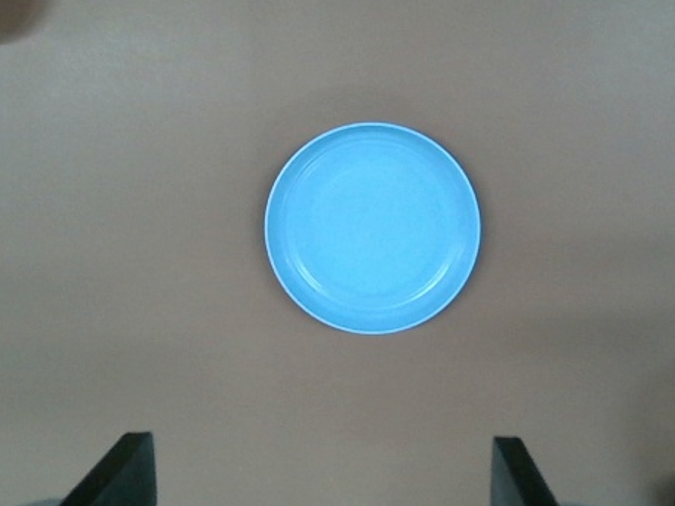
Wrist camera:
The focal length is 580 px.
[INFO] the blue plate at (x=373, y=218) lateral side vs the fingertips: Right.
[INFO] the blue plate vertical misalignment, end effector frame: Up by 3.8 centimetres.
[INFO] the blue plate along-axis offset from fingertips: 38.4 centimetres.
